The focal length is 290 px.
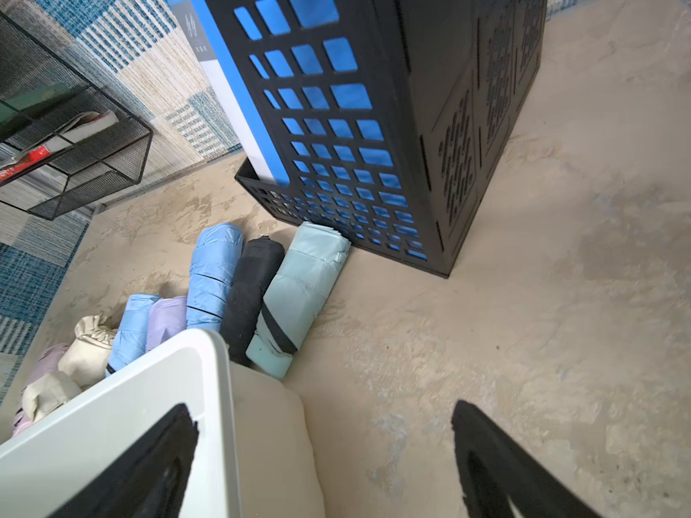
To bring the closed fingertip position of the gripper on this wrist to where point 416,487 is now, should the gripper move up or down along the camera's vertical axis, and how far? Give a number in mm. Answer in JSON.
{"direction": "down", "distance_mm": 116}

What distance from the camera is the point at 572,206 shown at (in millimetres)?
278

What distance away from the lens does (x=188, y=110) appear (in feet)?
1.730

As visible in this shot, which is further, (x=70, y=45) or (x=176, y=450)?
(x=70, y=45)

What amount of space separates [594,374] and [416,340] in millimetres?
125

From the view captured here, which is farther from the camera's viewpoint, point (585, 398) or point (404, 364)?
point (404, 364)

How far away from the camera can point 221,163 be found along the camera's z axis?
1.846ft

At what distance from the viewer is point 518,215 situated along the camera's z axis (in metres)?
0.292

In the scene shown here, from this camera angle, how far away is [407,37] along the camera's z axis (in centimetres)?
12.2

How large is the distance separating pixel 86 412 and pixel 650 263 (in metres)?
0.449

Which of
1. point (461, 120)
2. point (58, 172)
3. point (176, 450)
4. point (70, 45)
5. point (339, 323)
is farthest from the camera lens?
point (58, 172)

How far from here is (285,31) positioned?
0.451 ft

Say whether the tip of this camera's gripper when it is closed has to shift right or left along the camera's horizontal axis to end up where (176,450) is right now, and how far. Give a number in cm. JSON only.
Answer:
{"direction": "left", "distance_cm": 4.2}

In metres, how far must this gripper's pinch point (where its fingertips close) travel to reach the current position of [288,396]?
0.190

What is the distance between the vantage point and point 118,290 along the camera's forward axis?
1.731ft

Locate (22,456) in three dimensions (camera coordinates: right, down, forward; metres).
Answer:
(-0.282, 0.161, 0.232)

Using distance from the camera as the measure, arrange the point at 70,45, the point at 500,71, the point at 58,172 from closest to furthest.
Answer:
1. the point at 500,71
2. the point at 70,45
3. the point at 58,172

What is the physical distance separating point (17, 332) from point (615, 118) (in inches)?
43.38

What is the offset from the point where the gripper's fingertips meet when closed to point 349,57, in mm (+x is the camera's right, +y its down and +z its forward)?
(9, -136, 38)

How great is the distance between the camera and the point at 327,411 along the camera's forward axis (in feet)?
0.924

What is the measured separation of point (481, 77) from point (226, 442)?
269 mm

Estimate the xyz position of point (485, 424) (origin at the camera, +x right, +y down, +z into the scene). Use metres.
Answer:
(0.038, 0.043, 0.084)

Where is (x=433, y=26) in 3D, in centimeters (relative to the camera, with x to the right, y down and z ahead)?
(4.0, -10.0, 13.7)

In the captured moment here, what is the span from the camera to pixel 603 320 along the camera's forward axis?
0.234 metres

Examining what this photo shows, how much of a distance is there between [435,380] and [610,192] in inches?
8.48

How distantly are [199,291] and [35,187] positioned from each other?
69.2cm
